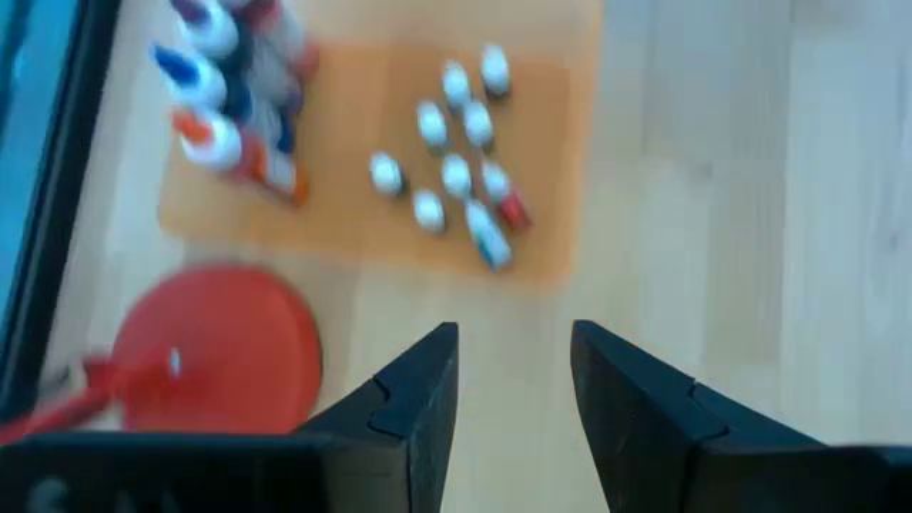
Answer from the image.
- How far back from the lens is the bottle near <223, 148>, in cm? Roughly is fine. Just the number.
= 25
- The bottle near <223, 148> — how wide is it in reality, in cm? Roughly is fine. Just the number.
= 3
- Find the distance between the orange tray and the camera. Give it in cm. Roughly is fine. Just the number.
= 35
